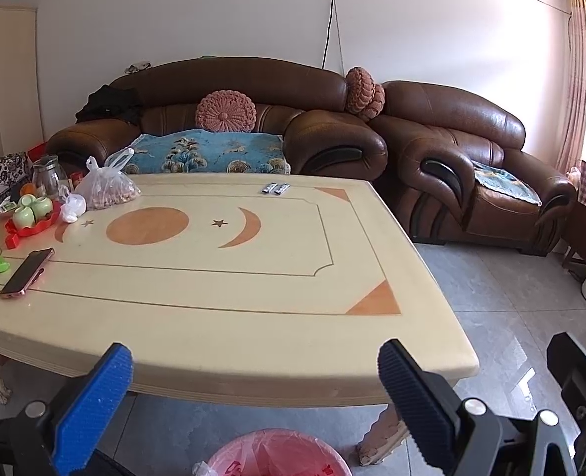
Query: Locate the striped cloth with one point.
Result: Can't see any striped cloth.
Query: Range to the plastic bag near [109, 189]? [inches]
Result: 29.6 inches.
Query: Could you estimate how far the surface at [391, 67] is from the camera? [inches]
Result: 76.3 inches.
Query: Check whether the camera can see a cream table.
Result: Yes.
Query: How far does the surface at [409, 60] lie from the point of view of this shot? [inches]
Result: 75.1 inches.
